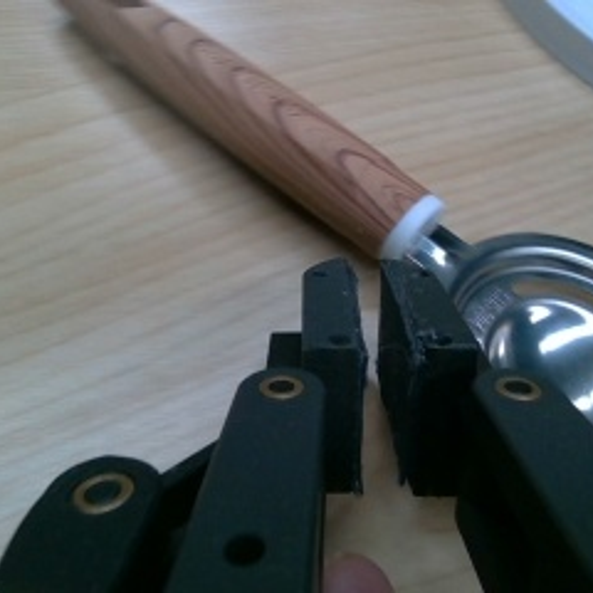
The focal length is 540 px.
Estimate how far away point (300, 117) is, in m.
0.123
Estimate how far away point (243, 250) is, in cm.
12.4
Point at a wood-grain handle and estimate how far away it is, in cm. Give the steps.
Location: (255, 117)
Edge pixels: (224, 145), (272, 79)
Size in the image = sqrt((272 - 224)^2 + (145 - 79)^2) = 82 px
Real size: about 2.0 cm
Depth = focal length * real size / size in the image = 540 * 2.0 / 82 = 13.2 cm
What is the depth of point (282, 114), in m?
0.122
